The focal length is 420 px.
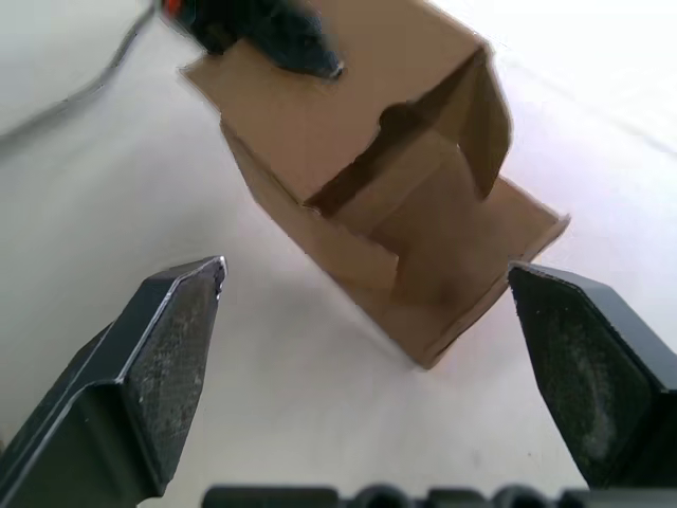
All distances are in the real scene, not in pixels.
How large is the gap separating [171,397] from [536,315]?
76 mm

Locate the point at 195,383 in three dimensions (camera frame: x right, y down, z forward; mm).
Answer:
(-28, 26, 81)

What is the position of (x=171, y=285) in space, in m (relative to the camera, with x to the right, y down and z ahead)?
(-0.031, 0.006, 0.076)

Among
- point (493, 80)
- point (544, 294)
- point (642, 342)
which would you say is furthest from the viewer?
point (493, 80)

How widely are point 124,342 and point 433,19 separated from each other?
0.16 m

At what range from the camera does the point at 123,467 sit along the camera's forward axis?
6.3 centimetres

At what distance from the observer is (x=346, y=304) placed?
0.20 meters

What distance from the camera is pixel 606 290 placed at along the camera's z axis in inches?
2.99

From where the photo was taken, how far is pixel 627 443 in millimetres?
63

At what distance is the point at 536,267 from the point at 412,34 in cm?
11.0

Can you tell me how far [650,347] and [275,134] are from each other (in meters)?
0.14

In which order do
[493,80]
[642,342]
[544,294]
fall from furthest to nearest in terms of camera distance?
[493,80] > [544,294] > [642,342]

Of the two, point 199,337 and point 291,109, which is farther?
point 291,109

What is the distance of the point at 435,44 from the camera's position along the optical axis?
0.518ft

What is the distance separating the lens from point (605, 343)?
0.07 metres

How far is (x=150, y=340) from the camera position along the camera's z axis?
0.07 metres

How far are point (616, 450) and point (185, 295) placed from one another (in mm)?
78

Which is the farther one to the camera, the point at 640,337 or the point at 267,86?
the point at 267,86

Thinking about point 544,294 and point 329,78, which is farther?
point 329,78

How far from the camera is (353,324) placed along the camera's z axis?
0.19 meters

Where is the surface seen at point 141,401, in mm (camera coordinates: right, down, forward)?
(-30, 22, 62)

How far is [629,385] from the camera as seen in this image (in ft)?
0.20
